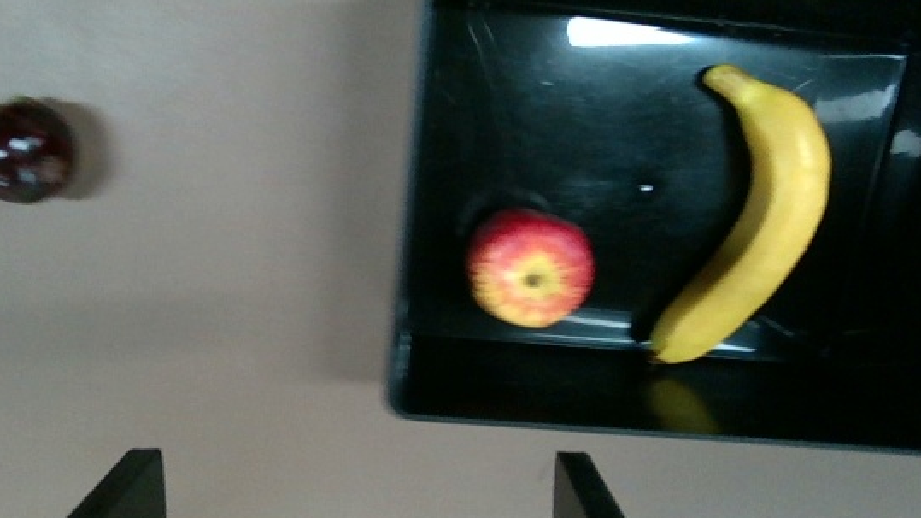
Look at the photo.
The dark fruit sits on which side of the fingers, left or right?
Left
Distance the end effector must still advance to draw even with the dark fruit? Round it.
About 0.22 meters
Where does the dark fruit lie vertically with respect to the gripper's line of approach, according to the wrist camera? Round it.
0.09 meters up
